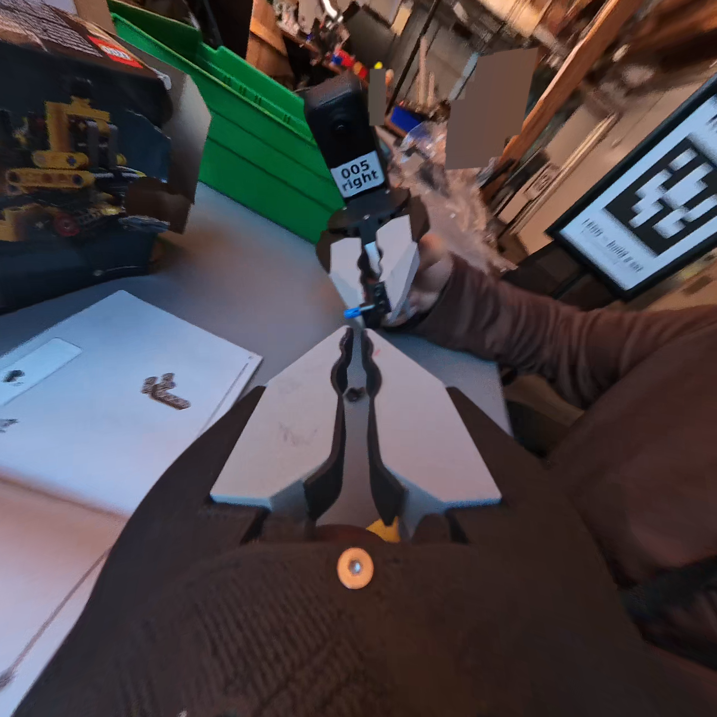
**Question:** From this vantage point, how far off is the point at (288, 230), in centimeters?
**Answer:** 37.7 centimeters.

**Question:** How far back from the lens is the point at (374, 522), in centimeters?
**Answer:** 18.2 centimeters from the camera.

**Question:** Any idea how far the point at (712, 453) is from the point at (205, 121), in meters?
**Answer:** They're about 0.415 meters apart.

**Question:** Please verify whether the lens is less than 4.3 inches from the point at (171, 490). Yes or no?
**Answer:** yes

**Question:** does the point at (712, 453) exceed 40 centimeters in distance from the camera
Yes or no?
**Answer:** no

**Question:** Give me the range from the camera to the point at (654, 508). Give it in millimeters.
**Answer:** Roughly 231 millimeters from the viewpoint.

